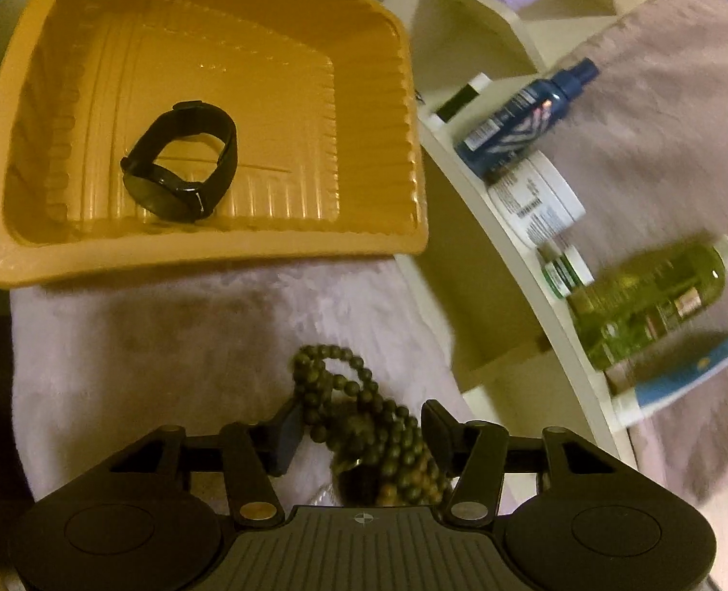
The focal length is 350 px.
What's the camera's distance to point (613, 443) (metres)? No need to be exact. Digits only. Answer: 0.18
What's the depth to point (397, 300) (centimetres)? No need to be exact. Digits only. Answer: 26
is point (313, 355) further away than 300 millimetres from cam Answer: Nope.
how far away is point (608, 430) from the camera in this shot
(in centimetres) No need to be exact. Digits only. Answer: 19
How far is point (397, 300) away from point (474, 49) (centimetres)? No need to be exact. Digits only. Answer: 29
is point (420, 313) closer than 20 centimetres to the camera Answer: Nope.
